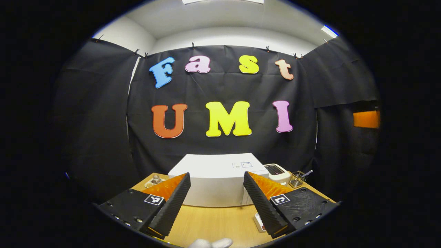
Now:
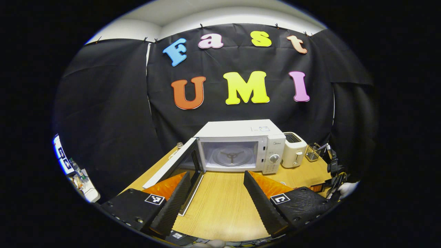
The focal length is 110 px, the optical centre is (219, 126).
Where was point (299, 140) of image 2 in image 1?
[282, 170]
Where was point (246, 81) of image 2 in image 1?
[228, 112]
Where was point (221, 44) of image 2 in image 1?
[208, 69]
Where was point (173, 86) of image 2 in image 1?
[153, 111]
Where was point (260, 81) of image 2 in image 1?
[243, 112]
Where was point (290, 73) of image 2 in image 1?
[274, 103]
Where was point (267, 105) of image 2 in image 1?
[248, 138]
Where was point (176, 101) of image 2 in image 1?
[155, 127]
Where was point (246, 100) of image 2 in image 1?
[227, 133]
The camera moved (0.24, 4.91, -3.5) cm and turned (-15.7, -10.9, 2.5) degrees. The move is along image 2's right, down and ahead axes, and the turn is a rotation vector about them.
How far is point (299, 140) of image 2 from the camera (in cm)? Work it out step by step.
Match in image 1: (282, 170)
Lens distortion: too large to triangulate
Depth by eye ≈ 48.1 cm
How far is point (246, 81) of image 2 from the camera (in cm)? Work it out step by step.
Match in image 1: (228, 112)
Lens distortion: too large to triangulate
Depth by eye ≈ 76.0 cm
